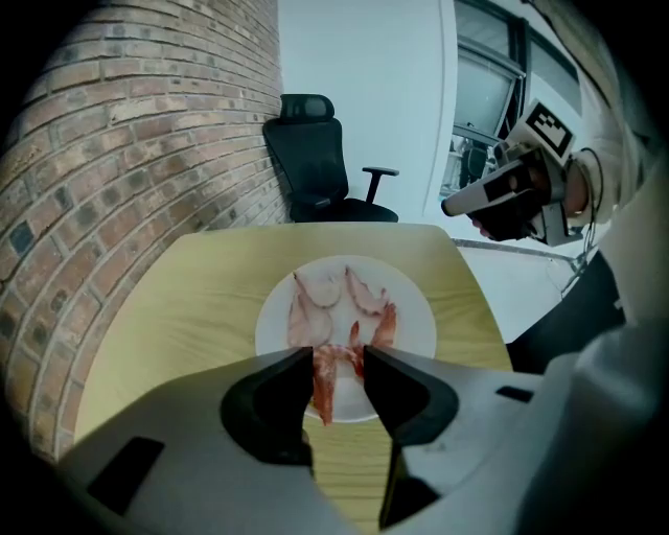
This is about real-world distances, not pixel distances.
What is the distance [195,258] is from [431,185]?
1.45 m

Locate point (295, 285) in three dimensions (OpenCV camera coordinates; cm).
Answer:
(-4.4, 1.8, 16.0)

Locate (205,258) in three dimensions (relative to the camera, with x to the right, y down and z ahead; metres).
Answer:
(-0.231, -0.017, 0.228)

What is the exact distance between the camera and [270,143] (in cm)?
63.8

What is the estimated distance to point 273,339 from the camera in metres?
0.12

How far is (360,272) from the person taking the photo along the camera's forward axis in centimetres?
16.8

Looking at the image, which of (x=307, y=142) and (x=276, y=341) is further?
(x=307, y=142)

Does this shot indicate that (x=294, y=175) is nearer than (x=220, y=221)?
No

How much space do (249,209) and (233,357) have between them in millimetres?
680

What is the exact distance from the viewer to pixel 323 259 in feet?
0.60

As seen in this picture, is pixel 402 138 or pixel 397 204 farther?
pixel 397 204

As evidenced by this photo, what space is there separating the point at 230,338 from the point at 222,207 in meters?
0.53

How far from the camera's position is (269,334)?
0.403 ft

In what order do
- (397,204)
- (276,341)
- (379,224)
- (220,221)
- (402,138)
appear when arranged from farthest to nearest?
(397,204), (402,138), (220,221), (379,224), (276,341)

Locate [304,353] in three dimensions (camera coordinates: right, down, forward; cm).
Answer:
(-2.0, 5.3, 9.0)

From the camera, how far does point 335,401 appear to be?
0.273 feet

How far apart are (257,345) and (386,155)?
1.28m

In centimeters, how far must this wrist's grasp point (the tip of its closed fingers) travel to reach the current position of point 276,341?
6.0

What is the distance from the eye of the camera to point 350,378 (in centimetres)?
9.6

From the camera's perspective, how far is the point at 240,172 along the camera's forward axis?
1.746ft

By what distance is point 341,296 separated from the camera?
15.3cm

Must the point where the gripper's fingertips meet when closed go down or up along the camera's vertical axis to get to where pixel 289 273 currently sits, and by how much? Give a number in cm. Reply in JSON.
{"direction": "up", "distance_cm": 4.7}

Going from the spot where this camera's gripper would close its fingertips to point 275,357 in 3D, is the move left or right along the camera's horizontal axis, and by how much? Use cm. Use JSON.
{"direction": "left", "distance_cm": 4.2}

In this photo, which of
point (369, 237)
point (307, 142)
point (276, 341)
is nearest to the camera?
point (276, 341)

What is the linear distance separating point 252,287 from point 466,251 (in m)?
1.83

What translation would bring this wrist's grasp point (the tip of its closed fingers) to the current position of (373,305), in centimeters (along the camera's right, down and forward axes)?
(2.6, -1.8, 3.3)

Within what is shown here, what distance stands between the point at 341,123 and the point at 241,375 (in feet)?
4.25
